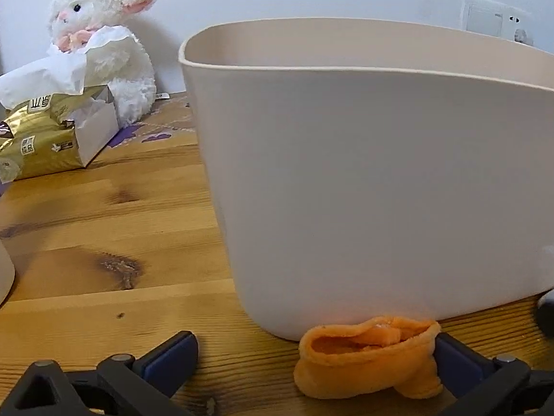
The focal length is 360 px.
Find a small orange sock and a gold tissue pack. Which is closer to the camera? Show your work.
Small orange sock: at (365, 361), depth ≈ 12.0 cm
Gold tissue pack: at (41, 134), depth ≈ 26.9 cm
Depths: 12.0 < 26.9
Answer: small orange sock
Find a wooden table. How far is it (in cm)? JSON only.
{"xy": [89, 236], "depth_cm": 21.6}
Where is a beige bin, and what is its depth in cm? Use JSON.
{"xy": [410, 188], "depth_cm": 9.5}
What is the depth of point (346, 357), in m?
0.120
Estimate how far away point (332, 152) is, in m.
0.084
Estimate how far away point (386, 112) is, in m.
0.078
